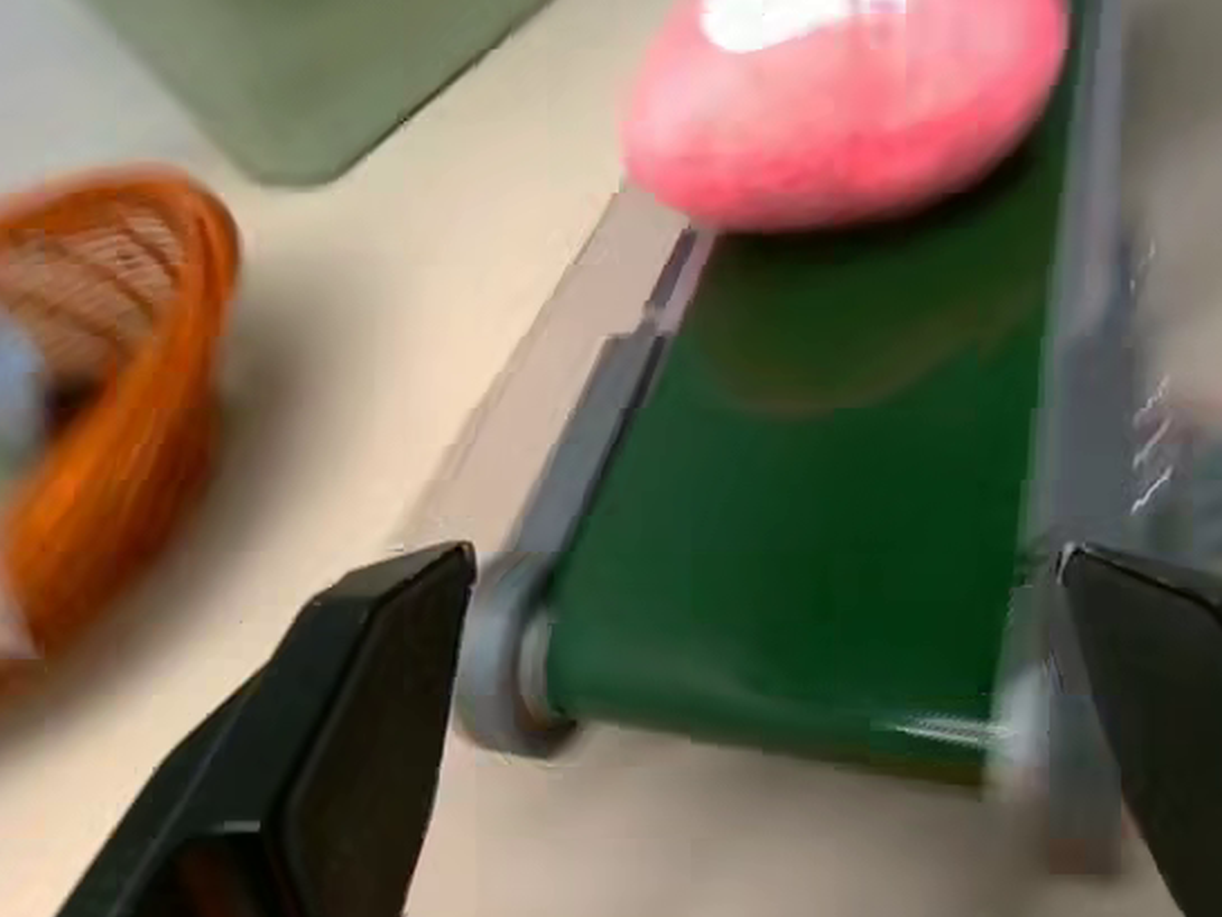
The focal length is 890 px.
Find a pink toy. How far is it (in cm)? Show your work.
Location: (797, 102)
Edges: (631, 104), (1043, 104)
Apparent size = 1043 - 631 = 412 px
Actual size: about 8.7 cm
Distance from the camera = focal length * actual size / apparent size = 890 * 8.7 / 412 = 18.8 cm
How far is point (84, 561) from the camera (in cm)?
23.1
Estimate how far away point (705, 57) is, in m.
0.179
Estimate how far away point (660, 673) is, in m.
0.139
